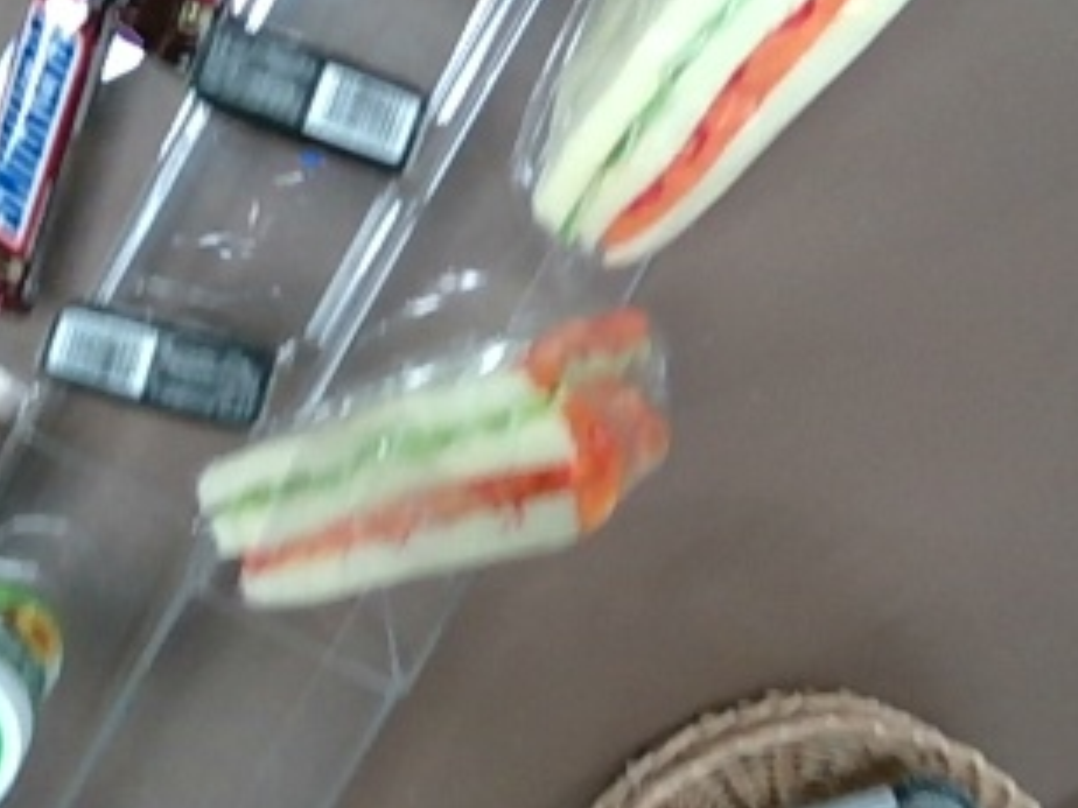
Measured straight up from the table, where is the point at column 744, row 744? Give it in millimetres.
35 mm

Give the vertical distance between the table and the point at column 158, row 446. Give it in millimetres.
0 mm

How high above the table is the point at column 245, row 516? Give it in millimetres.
166 mm

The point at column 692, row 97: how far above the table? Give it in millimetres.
201 mm

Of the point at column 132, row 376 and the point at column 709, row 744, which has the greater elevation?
The point at column 132, row 376

